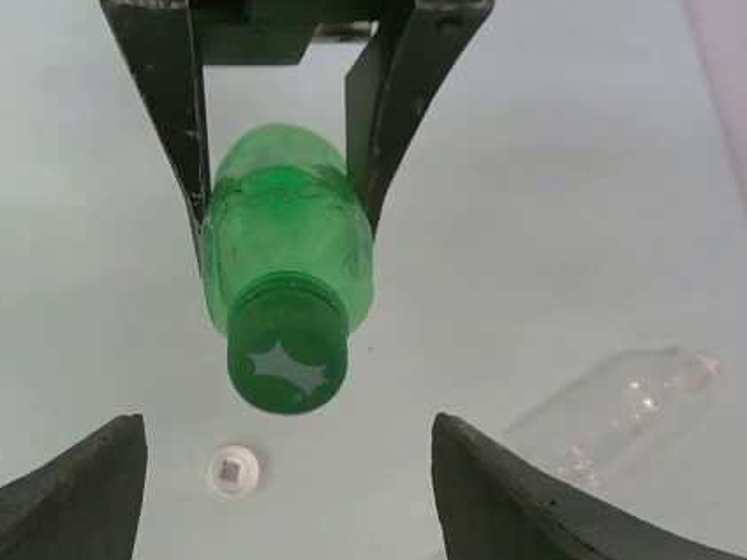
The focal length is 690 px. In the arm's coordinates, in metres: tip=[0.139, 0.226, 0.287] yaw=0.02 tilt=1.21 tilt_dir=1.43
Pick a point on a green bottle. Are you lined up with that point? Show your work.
Green bottle: pixel (286, 231)
Where the gripper would land if it went straight down: (110, 507)
Error right in the image ~ 0.011 m
Error up in the image ~ 0.061 m
Image right, in the arm's axes = (cos(yaw), sin(yaw)) = (cos(0.02), sin(0.02)) = (1.000, 0.020)
Image up, in the arm's axes = (-sin(yaw), cos(yaw)) = (-0.020, 1.000)
Move = error right * image right + error up * image up = 0.011 * (1.000, 0.020) + 0.061 * (-0.020, 1.000) = (0.010, 0.061) m
Target = tip + move = (0.139, 0.226) + (0.010, 0.061) = (0.149, 0.287) m
Length of the move = sqrt(0.010**2 + 0.061**2) = 0.062 m
Lined up (within 0.02 m)? 0.062 >= 0.02, so no
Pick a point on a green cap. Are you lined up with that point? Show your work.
Green cap: pixel (289, 333)
Where the gripper would land if it went straight down: (110, 507)
Error right in the image ~ 0.002 m
Error up in the image ~ 0.022 m
Image right, in the arm's axes = (cos(yaw), sin(yaw)) = (cos(0.02), sin(0.02)) = (1.000, 0.020)
Image up, in the arm's axes = (-sin(yaw), cos(yaw)) = (-0.020, 1.000)
Move = error right * image right + error up * image up = 0.002 * (1.000, 0.020) + 0.022 * (-0.020, 1.000) = (0.002, 0.022) m
Target = tip + move = (0.139, 0.226) + (0.002, 0.022) = (0.141, 0.248) m
Length of the move = sqrt(0.002**2 + 0.022**2) = 0.022 m
Lined up (within 0.02 m)? 0.022 >= 0.02, so no
